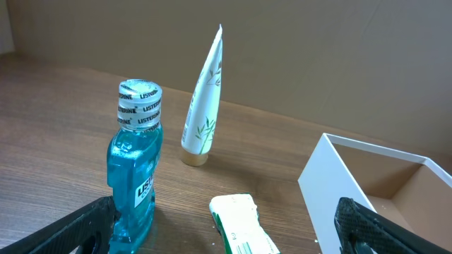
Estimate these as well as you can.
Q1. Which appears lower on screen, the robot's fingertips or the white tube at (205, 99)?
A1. the robot's fingertips

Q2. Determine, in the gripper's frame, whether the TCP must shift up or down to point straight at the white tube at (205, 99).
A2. down

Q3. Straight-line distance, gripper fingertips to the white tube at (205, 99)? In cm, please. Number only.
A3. 23.3

